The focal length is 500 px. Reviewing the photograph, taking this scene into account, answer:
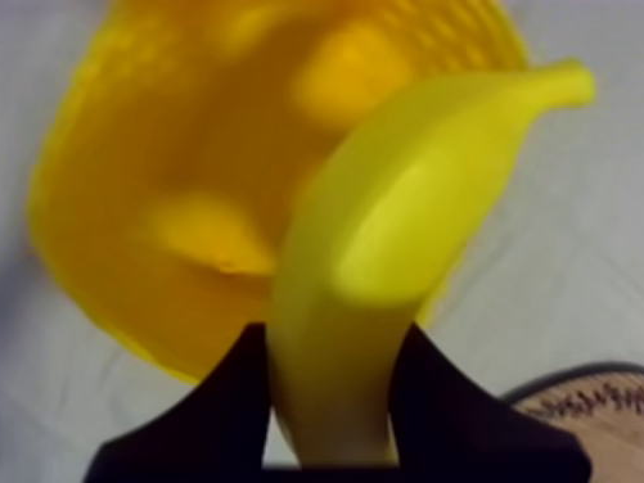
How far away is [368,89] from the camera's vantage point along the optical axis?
1.006 feet

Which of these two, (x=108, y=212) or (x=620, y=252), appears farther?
(x=620, y=252)

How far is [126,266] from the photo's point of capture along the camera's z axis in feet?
0.840

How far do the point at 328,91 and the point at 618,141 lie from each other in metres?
0.220

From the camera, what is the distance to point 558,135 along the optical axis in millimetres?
320

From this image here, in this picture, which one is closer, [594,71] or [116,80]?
[116,80]

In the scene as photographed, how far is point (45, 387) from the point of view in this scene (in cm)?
33.6

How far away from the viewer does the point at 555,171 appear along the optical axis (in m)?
0.323

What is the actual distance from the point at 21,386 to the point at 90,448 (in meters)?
0.076

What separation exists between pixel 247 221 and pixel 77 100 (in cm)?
13.6

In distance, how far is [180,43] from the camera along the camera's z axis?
0.267 meters

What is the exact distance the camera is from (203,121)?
0.983 ft

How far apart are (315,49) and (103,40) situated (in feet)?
0.455

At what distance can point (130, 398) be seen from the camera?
33.7 centimetres

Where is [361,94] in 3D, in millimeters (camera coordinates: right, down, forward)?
(25, -94, 307)

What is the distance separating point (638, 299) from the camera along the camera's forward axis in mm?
334

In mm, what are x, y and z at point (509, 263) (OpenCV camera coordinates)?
(131, 16, 330)

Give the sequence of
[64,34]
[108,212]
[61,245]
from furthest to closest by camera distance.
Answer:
1. [64,34]
2. [108,212]
3. [61,245]

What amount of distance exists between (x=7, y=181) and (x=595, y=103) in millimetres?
442

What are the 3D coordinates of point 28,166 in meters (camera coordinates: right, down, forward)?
(-0.217, -0.056, 0.319)

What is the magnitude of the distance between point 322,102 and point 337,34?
4.6 centimetres

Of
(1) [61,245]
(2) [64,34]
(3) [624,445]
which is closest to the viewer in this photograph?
(1) [61,245]
